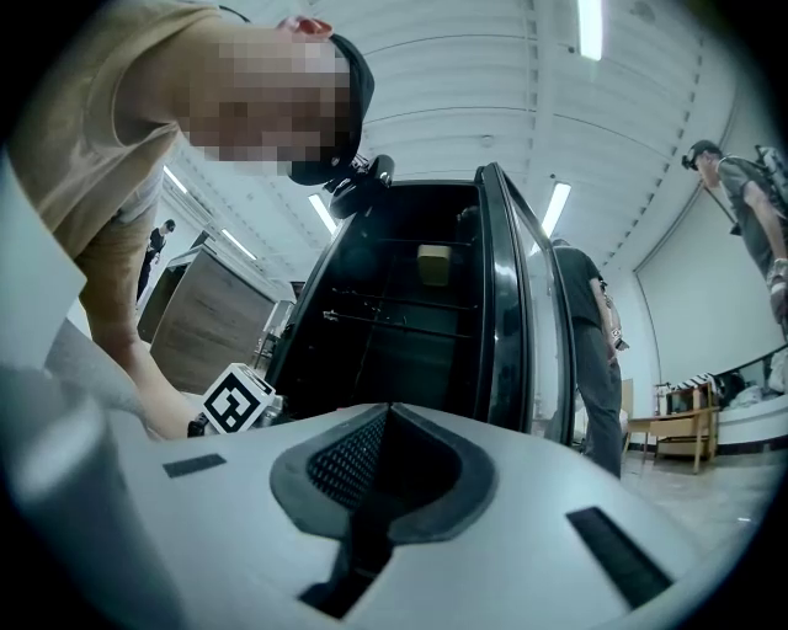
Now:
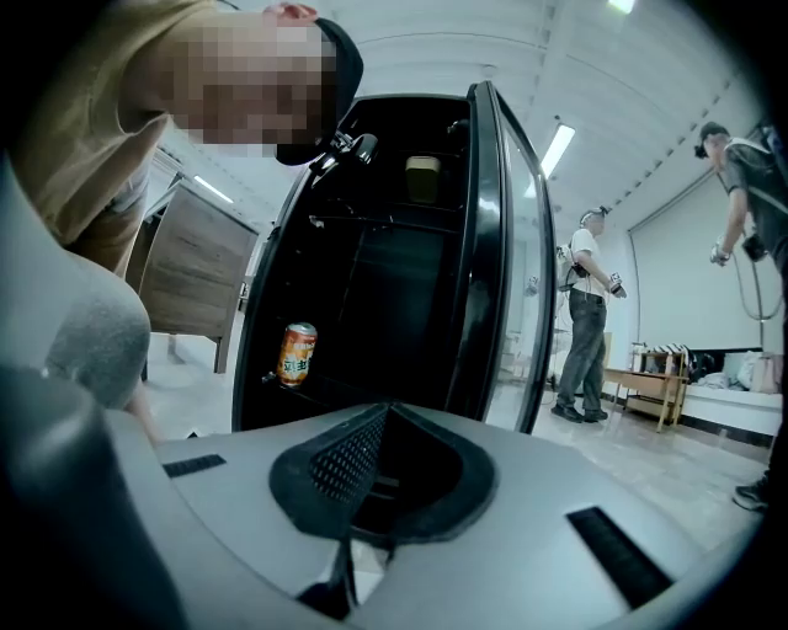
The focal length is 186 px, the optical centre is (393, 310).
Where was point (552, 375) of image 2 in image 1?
[578, 436]
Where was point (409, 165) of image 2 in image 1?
[420, 253]
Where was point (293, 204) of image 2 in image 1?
[309, 299]
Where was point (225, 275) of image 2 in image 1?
[239, 341]
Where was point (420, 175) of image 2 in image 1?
[432, 262]
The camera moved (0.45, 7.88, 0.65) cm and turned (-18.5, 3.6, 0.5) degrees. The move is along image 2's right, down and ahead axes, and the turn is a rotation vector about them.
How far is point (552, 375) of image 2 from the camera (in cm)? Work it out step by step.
Match in image 1: (578, 436)
Lens distortion: too large to triangulate
Estimated depth ≈ 214.7 cm
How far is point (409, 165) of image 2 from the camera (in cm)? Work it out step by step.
Match in image 1: (420, 253)
Lens distortion: too large to triangulate
Estimated depth ≈ 44.7 cm
